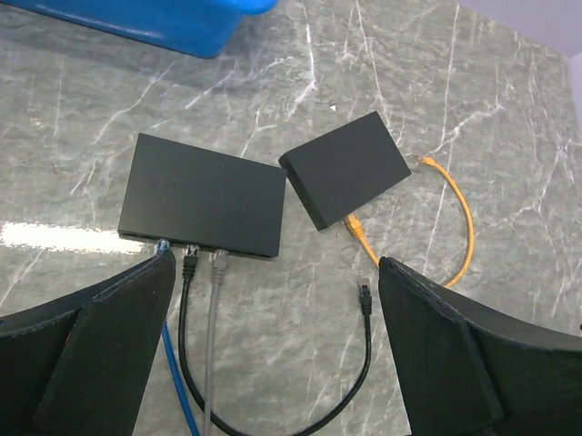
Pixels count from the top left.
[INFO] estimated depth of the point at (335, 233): 442 millimetres
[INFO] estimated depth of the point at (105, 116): 360 millimetres
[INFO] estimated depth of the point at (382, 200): 483 millimetres
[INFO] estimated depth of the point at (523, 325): 78 millimetres
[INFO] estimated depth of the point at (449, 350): 83 millimetres
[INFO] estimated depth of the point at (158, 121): 382 millimetres
